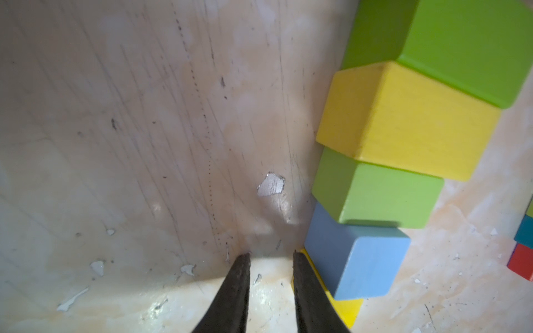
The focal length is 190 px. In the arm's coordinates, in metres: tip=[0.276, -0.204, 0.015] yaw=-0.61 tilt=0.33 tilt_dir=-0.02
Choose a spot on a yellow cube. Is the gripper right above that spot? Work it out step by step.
Yellow cube: pixel (398, 120)
Spot straight below the gripper: (266, 258)
Gap right in the picture ~ 0.037 m
Gap up in the picture ~ 0.070 m
Picture right, in the arm's axes = (cos(yaw), sin(yaw)) = (cos(-0.61), sin(-0.61)) = (0.820, -0.573)
Picture up, in the arm's axes = (-sin(yaw), cos(yaw)) = (0.573, 0.820)
Move = gap right * picture right + gap up * picture up = 0.037 * (0.820, -0.573) + 0.070 * (0.573, 0.820) = (0.070, 0.036) m
New position = tip + move = (0.276, -0.204) + (0.070, 0.036) = (0.346, -0.168) m
Length of the move = sqrt(0.070**2 + 0.036**2) = 0.079 m
Lined up (within 0.02 m)? 0.079 >= 0.02, so no
